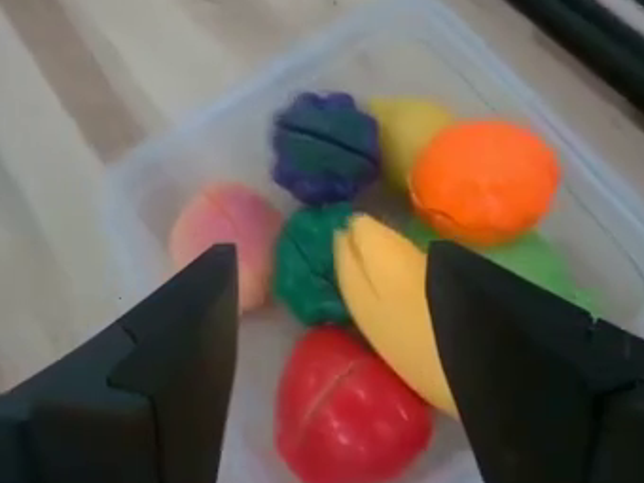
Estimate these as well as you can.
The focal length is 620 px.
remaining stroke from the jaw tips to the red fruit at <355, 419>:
7.1 cm.
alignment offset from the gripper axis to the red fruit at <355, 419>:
Right 1.7 cm / down 10.3 cm.
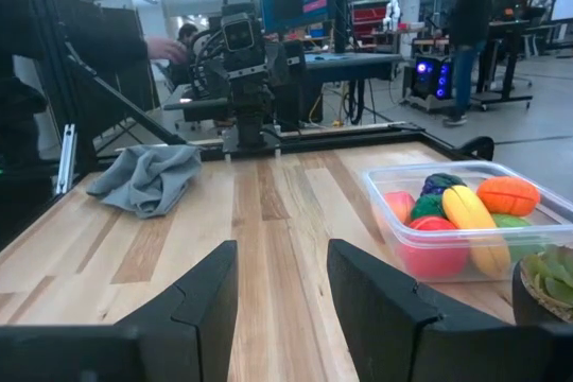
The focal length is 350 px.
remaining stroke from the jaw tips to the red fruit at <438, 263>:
17.6 cm.
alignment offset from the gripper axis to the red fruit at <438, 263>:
Right 16.2 cm / down 11.6 cm.
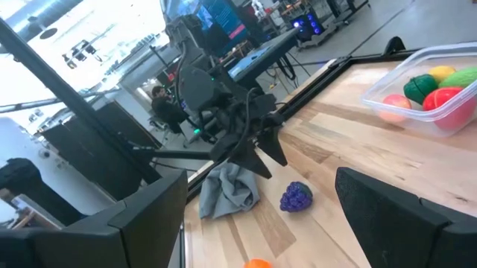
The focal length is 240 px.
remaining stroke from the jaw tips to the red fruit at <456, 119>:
23.3 cm.
